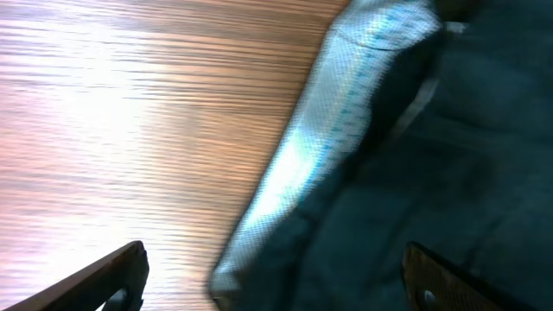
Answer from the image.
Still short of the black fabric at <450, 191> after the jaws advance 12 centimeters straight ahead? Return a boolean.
False
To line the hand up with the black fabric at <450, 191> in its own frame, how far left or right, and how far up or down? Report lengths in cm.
Right: 10.4 centimeters, down: 2.0 centimeters
